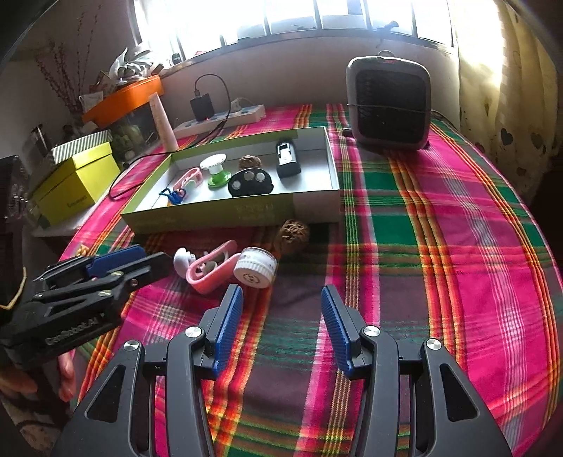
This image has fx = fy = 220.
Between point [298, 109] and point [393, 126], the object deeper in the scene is point [298, 109].
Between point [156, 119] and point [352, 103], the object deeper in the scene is point [156, 119].
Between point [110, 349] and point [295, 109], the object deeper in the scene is point [295, 109].
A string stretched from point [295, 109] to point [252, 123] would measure 11.9 cm.
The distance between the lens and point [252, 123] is 43.7 cm.
